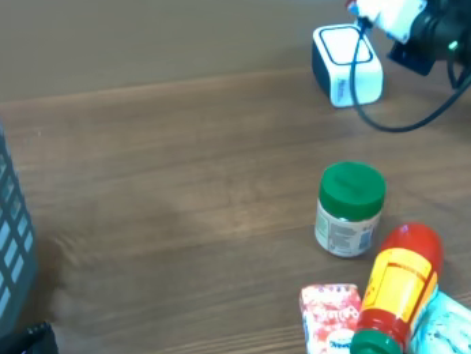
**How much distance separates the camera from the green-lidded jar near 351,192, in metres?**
about 0.439 m

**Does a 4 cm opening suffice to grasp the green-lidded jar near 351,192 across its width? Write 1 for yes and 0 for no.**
0

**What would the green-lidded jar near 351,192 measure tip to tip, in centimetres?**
about 10.1 cm

